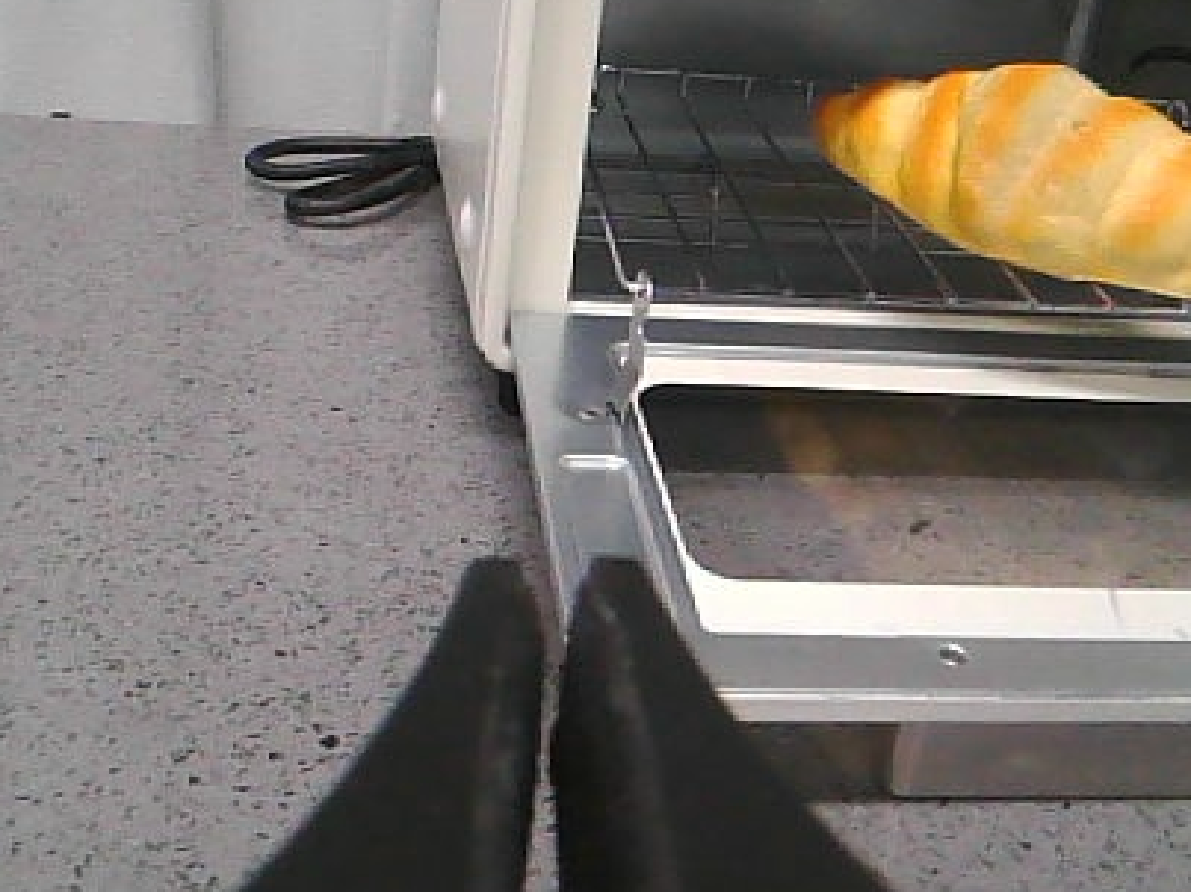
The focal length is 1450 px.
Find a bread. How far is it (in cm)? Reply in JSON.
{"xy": [1047, 175], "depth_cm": 40.1}
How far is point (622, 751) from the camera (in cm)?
8.3
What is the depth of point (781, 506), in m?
0.427
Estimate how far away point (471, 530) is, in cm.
40.3
